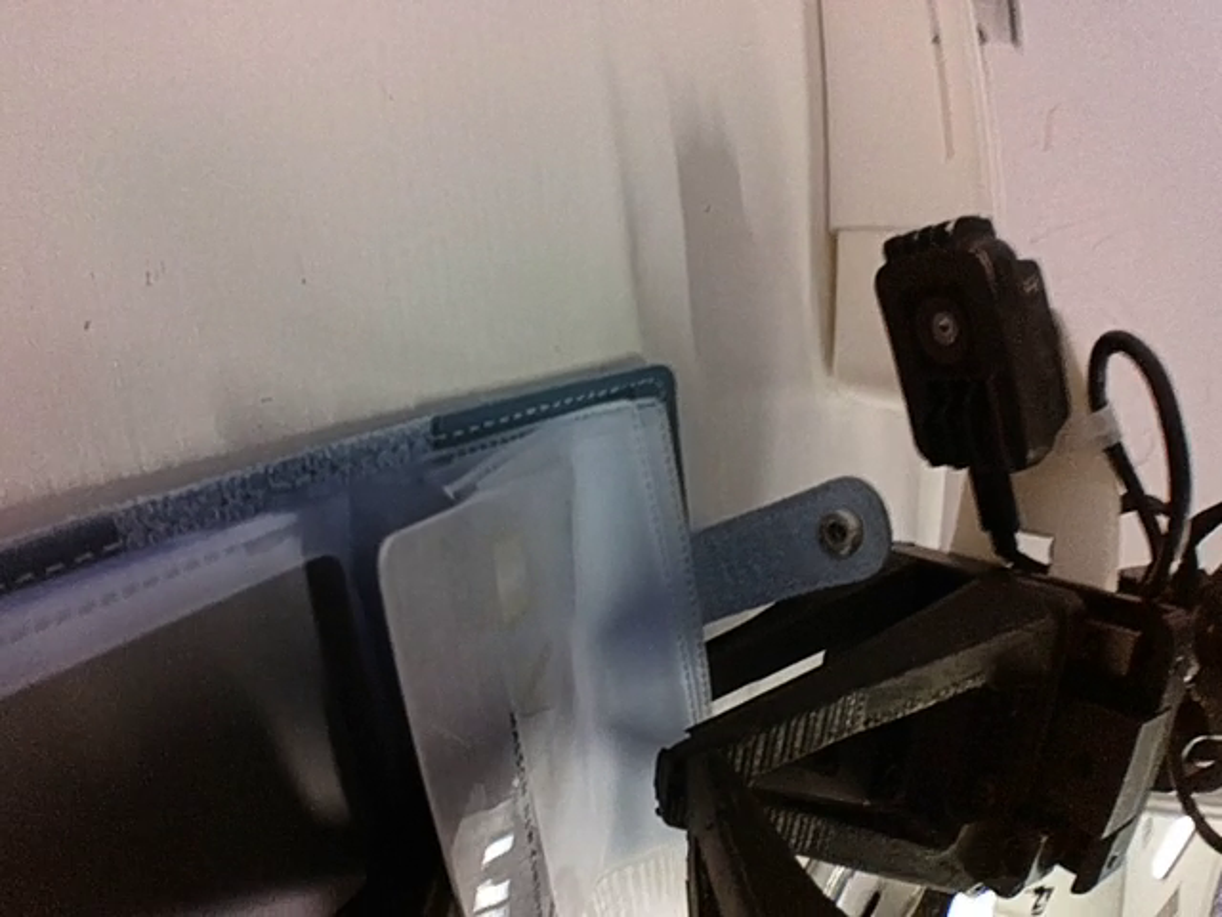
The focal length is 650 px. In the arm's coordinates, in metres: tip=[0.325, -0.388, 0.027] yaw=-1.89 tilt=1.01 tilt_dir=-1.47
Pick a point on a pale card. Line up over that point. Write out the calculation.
Pale card: pixel (501, 669)
Where the gripper would land: (558, 771)
Offset right in the image ~ -0.011 m
Offset up in the image ~ 0.023 m
Image right, in the arm's axes = (cos(yaw), sin(yaw)) = (cos(-1.89), sin(-1.89)) = (-0.314, -0.949)
Image up, in the arm's axes = (-sin(yaw), cos(yaw)) = (0.949, -0.314)
Move = offset right * image right + offset up * image up = -0.011 * (-0.314, -0.949) + 0.023 * (0.949, -0.314) = (0.025, 0.003) m
New position = tip + move = (0.325, -0.388) + (0.025, 0.003) = (0.350, -0.385) m
Distance to move = sqrt(0.025**2 + 0.003**2) = 0.025 m
Lined up before the move (within 0.02 m)? 0.025 >= 0.02, so no
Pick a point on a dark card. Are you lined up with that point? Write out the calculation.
Dark card: pixel (172, 746)
Where the gripper would land: (558, 771)
Offset right in the image ~ -0.054 m
Offset up in the image ~ 0.023 m
Image right, in the arm's axes = (cos(yaw), sin(yaw)) = (cos(-1.89), sin(-1.89)) = (-0.314, -0.949)
Image up, in the arm's axes = (-sin(yaw), cos(yaw)) = (0.949, -0.314)
Move = offset right * image right + offset up * image up = -0.054 * (-0.314, -0.949) + 0.023 * (0.949, -0.314) = (0.039, 0.044) m
New position = tip + move = (0.325, -0.388) + (0.039, 0.044) = (0.364, -0.344) m
Distance to move = sqrt(0.039**2 + 0.044**2) = 0.059 m
Lined up (within 0.02 m)? 0.059 >= 0.02, so no
